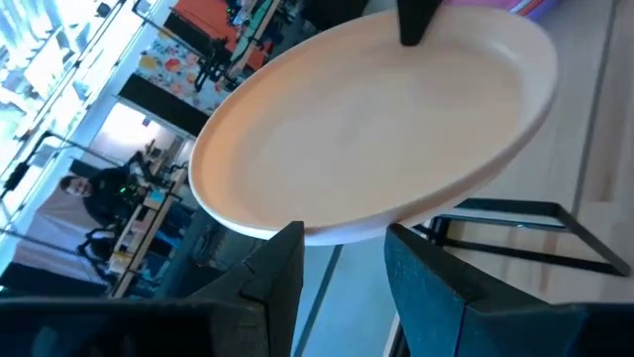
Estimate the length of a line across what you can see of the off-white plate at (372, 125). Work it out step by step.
Physical span ≈ 17.0 cm
Edge pixels: (194, 189), (556, 61)
Span in the image = √((556 - 194)² + (189 - 61)²) = 384 px
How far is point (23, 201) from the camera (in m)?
3.40
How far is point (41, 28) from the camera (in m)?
3.55
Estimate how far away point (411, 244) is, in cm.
8.6
